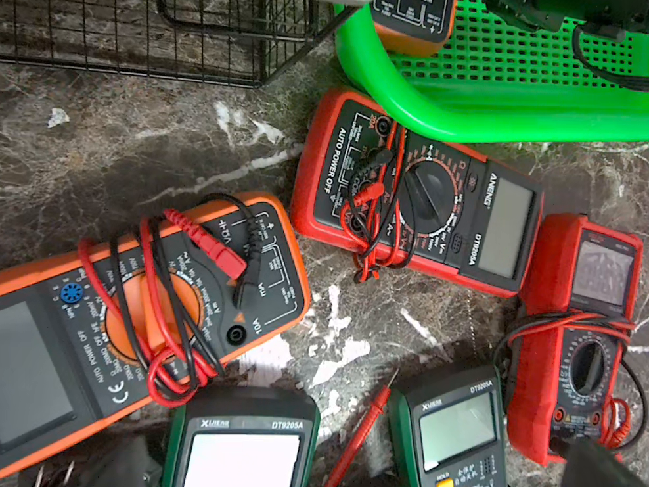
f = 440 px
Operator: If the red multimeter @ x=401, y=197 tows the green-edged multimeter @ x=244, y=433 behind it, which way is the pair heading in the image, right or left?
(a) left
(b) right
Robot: b
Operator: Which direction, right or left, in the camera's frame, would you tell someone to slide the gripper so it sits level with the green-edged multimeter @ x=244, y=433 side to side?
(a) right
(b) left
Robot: b
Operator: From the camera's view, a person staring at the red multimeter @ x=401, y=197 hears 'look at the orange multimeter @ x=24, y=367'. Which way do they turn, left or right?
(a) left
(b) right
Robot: a
